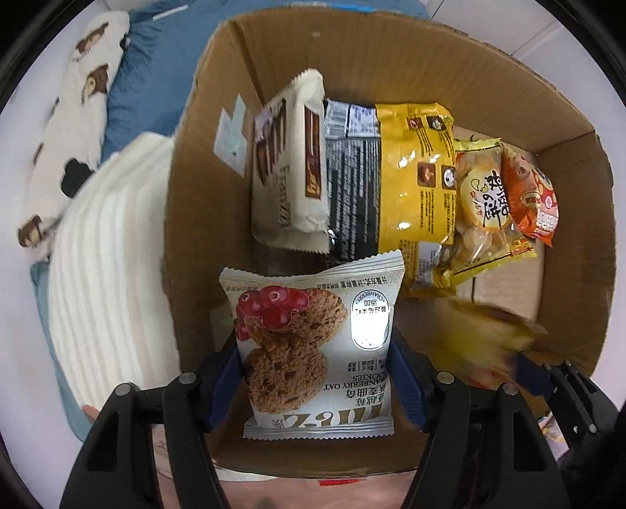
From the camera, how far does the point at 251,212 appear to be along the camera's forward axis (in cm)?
16.8

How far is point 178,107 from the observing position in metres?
0.45

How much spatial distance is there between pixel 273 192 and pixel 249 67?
94 millimetres

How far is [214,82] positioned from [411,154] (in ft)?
0.42

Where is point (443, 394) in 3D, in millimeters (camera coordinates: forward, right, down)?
(63, 42, 42)

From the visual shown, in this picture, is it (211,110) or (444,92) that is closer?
(211,110)

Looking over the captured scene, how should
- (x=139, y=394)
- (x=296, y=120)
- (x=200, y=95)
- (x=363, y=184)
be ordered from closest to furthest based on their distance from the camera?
(x=139, y=394) → (x=200, y=95) → (x=296, y=120) → (x=363, y=184)

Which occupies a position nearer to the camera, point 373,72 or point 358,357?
point 358,357

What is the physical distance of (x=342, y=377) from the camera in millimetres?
96

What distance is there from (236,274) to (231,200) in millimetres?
60

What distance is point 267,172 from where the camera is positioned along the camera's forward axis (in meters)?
0.14

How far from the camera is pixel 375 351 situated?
96mm

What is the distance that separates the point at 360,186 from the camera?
0.15 metres

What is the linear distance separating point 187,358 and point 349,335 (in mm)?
73

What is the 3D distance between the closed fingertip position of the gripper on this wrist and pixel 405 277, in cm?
6.6

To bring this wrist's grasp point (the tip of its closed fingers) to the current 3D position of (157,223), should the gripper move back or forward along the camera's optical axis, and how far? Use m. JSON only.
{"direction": "forward", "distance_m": 0.030}

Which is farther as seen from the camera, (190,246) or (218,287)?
(218,287)

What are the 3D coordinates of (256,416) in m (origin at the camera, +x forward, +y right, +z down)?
(0.097, -0.028, 0.072)

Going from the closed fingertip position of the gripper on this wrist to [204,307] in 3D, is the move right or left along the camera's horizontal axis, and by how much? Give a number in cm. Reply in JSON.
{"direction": "left", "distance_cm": 5.5}

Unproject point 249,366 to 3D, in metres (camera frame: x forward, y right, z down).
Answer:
(0.095, -0.029, 0.043)

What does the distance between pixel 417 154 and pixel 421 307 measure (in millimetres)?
121

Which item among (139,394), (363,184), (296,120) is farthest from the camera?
(363,184)

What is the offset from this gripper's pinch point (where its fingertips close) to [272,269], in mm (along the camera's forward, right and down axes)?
(49, -32, -33)

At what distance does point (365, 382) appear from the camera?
0.10 metres

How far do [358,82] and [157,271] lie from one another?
21.2 centimetres

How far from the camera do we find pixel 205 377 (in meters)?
0.07

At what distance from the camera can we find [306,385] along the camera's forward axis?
0.313 feet
